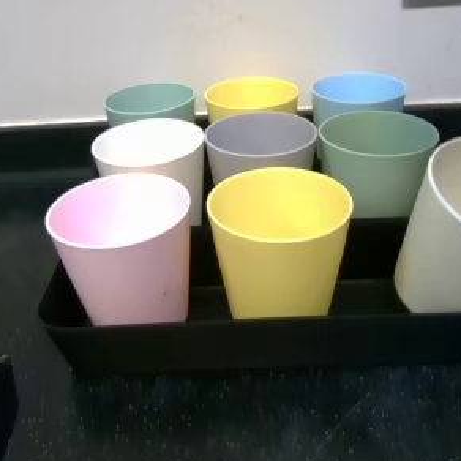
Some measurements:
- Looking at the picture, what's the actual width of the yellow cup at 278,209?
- roughly 6.4 cm
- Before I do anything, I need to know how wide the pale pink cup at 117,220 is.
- roughly 6.7 cm
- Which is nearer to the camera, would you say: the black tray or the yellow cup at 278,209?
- the black tray
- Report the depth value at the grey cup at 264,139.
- roughly 37.2 cm
